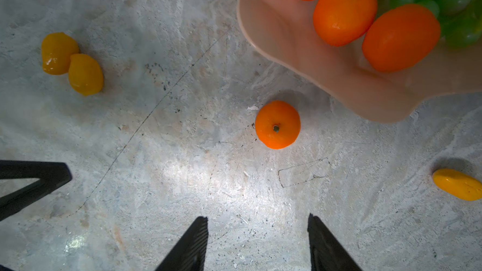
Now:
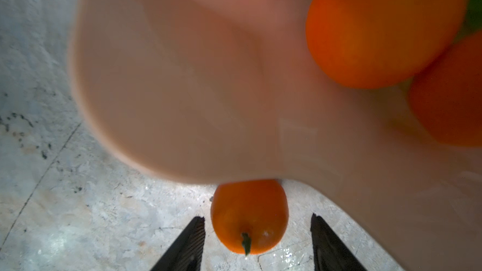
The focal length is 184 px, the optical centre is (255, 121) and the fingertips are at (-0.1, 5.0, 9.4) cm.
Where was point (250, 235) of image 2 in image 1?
[278, 127]
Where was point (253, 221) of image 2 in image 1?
[281, 121]
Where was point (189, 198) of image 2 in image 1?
[239, 123]
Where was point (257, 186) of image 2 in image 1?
[284, 105]
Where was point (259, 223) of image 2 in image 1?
[284, 123]
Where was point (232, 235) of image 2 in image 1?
[268, 130]
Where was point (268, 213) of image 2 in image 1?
[289, 119]
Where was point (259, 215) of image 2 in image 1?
[284, 119]
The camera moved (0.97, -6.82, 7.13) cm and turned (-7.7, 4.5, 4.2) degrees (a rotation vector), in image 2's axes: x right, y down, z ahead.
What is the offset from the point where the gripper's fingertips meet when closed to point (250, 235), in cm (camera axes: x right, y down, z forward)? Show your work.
In image 1: (278, 127)
Lens distortion: small
Corrected for the turn = (278, 127) rotated by (7.7, -4.5, -4.2) degrees = (263, 101)
Shift in y = 101 - 235 = -134 px
Pixels from centre = 101 - 121 = -20 px
Depth = (focal length × move down - pixels from centre × move ahead) / shift = (184 × (-6.82) - (-20) × 7.13) / (-134) = (-1254.88 - (-142.6)) / (-134) = -1112.28 / (-134) = 8.3 cm
Right of the camera ≈ -0.3 cm
Down from the camera ≈ 4.8 cm
Offset = (right, down, depth) - fingertips = (-0.3, 4.8, 8.3) - (-0.1, 5.0, 9.4) = (-0.2, -0.2, -1.1) cm
Is that point where the fingertips would close? yes
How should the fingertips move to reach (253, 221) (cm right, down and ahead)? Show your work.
In image 1: (281, 121)
Lens distortion: small
Corrected for the turn = (281, 121) rotated by (7.7, -4.5, -4.2) degrees = (266, 95)
Shift in y = 95 - 221 = -126 px
Pixels from centre = 95 - 121 = -26 px
Depth = (focal length × move down - pixels from centre × move ahead) / shift = (184 × (-6.82) - (-26) × 7.13) / (-126) = (-1254.88 - (-185.38)) / (-126) = -1069.5 / (-126) = 8.5 cm
Right of the camera ≈ -0.1 cm
Down from the camera ≈ 4.3 cm
Offset = (right, down, depth) - fingertips = (-0.1, 4.3, 8.5) - (-0.1, 5.0, 9.4) = (0.0, -0.7, -0.9) cm
Is that point where the fingertips would close? maybe
